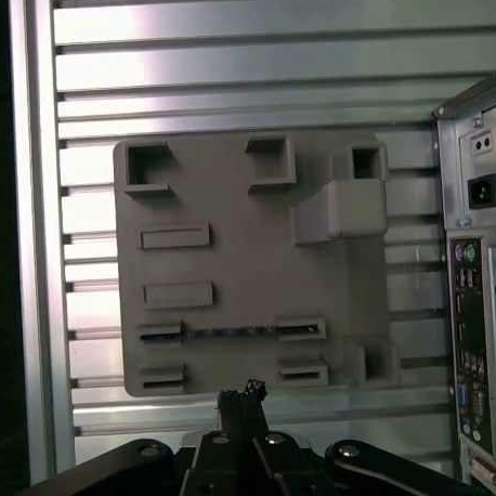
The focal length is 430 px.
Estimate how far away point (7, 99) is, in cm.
117.9
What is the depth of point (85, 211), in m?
0.357
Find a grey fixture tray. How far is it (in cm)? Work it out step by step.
Pixel: (231, 301)
Opposite edges: (119, 268), (382, 253)
Size in the image = sqrt((382 - 119)^2 + (268 - 253)^2) = 263 px
Real size ≈ 21.5 cm
Depth = focal length * real size / size in the image = 430 * 21.5 / 263 = 35.2 cm
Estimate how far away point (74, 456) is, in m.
0.351
